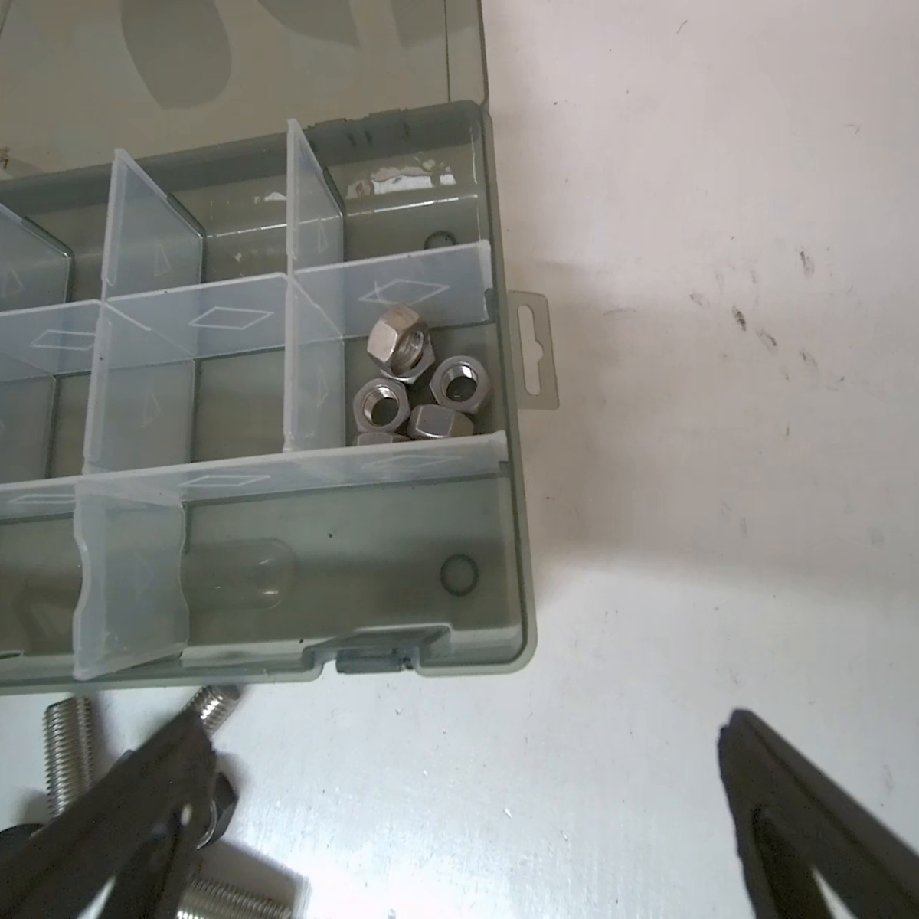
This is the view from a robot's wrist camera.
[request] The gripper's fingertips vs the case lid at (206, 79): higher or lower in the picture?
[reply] In the picture, the gripper's fingertips appear lower than the case lid at (206, 79).
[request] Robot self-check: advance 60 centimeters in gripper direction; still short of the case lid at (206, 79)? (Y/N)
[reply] N
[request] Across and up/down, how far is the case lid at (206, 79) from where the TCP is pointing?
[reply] Move the gripper 14.4 centimeters to the left and 13.6 centimeters up.
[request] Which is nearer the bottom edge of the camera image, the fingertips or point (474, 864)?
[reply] Point (474, 864) is closer to the bottom edge than the fingertips.
